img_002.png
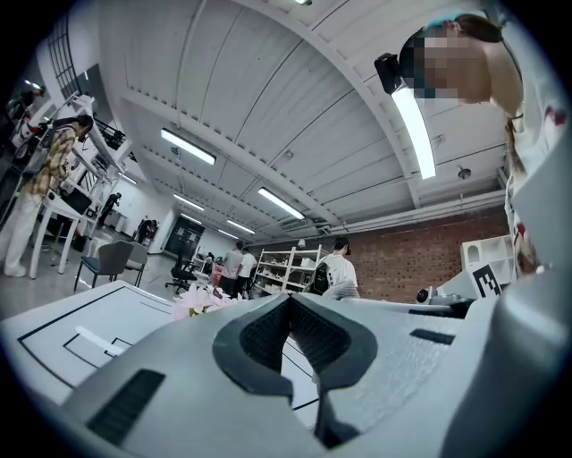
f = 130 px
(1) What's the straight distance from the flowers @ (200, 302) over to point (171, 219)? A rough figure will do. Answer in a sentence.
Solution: The straight-line distance between the flowers @ (200, 302) and point (171, 219) is 6.4 m.
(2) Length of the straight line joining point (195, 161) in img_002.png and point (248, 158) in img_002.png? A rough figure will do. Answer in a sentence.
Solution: The estimated distance from point (248, 158) in img_002.png to point (195, 161) in img_002.png is 1.8 m.
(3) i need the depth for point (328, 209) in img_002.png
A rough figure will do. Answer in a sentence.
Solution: Looking through the camera, point (328, 209) in img_002.png is about 3.4 m away.
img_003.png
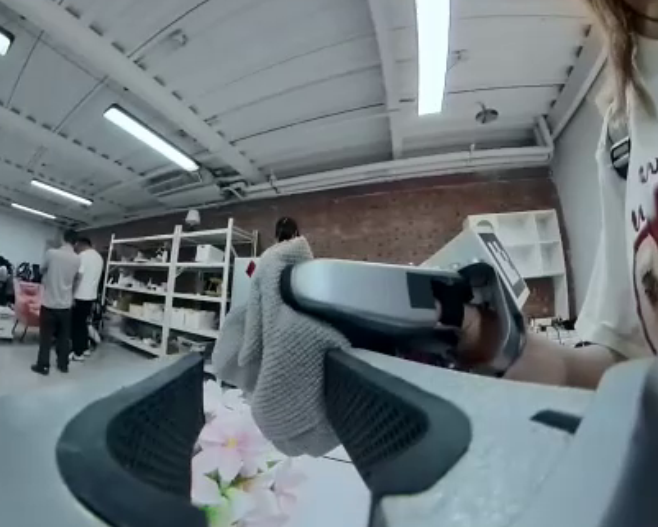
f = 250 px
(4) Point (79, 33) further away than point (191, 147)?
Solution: no
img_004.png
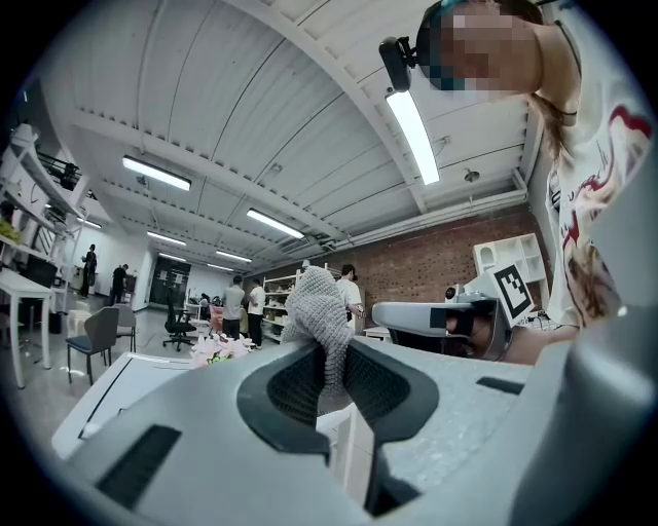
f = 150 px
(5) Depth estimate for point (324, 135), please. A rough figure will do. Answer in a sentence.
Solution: From where the picture was taken, point (324, 135) is about 1.5 m away.
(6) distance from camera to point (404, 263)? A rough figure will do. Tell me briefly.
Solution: The camera sees point (404, 263) at a depth of 2.9 m.
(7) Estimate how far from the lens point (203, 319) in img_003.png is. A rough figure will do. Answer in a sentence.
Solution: Point (203, 319) in img_003.png has a depth from the camera of 2.9 m.
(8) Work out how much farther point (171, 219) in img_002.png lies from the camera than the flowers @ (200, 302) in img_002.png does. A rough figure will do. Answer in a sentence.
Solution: From the camera, point (171, 219) in img_002.png is more distant than the flowers @ (200, 302) in img_002.png by 4.4 m.
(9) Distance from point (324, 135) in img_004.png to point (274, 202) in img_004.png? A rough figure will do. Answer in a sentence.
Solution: Taking depth into account, point (274, 202) in img_004.png and point (324, 135) in img_004.png are 1.4 m apart.
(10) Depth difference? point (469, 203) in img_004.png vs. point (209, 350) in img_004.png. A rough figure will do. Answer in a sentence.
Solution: With point (209, 350) in img_004.png set to zero depth, point (469, 203) in img_004.png sits at 1.6 m.
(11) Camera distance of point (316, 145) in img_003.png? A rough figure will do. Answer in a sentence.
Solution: The camera is separated from point (316, 145) in img_003.png by 2.9 m.
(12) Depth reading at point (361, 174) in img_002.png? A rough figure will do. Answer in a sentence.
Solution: Along the camera's viewing axis, point (361, 174) in img_002.png is 2.1 m out.
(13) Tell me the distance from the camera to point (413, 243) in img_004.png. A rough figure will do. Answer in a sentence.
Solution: From where the picture was taken, point (413, 243) in img_004.png is about 2.9 m away.
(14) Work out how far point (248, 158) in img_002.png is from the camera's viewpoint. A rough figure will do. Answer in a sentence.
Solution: The distance from the camera to point (248, 158) in img_002.png comes out to 2.3 m.
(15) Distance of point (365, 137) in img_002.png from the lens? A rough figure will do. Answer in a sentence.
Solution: Seen from the camera, point (365, 137) in img_002.png lies at a depth of 1.5 m.
